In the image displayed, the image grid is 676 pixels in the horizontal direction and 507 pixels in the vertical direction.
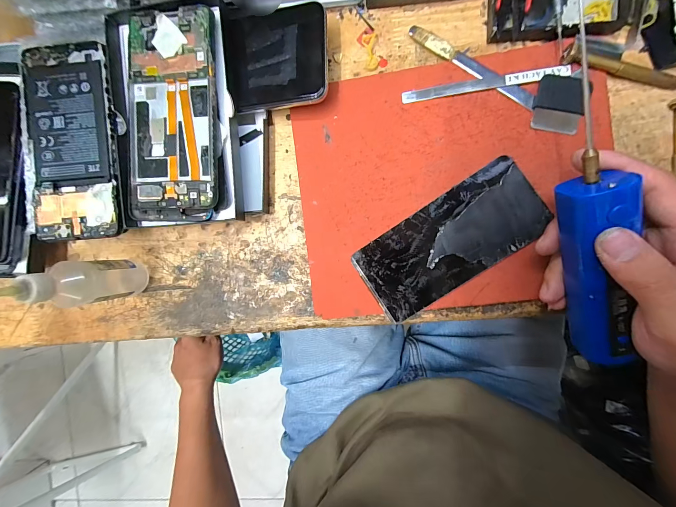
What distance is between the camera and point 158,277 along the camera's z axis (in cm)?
27.8

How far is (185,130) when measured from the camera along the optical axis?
234 mm

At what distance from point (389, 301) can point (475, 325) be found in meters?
0.253

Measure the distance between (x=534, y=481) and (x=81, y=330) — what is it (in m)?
0.442

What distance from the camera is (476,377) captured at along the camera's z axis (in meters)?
0.401

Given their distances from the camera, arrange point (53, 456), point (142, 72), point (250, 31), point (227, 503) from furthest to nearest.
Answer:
point (53, 456) → point (227, 503) → point (250, 31) → point (142, 72)

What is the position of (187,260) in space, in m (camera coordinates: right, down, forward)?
(-0.141, 0.006, 0.274)

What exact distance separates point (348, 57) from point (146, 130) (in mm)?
180

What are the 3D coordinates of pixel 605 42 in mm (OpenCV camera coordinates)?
(212, -167, 231)

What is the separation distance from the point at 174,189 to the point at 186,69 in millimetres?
94

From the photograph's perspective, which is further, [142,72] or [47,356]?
[47,356]

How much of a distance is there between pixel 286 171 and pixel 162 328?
0.189 meters

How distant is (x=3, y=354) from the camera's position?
3.329 feet

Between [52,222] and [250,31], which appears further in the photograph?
[250,31]

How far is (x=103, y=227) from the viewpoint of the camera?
0.803ft

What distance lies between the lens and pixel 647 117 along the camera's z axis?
232mm

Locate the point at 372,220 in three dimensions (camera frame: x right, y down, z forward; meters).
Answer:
(0.030, -0.028, 0.252)

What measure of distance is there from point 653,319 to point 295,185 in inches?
9.99

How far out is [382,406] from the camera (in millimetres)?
346

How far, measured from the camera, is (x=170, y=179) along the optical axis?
9.30 inches

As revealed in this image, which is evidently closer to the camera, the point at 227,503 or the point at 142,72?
the point at 142,72

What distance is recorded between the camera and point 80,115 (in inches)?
9.39

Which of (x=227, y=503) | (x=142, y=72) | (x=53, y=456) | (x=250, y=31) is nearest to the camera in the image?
(x=142, y=72)
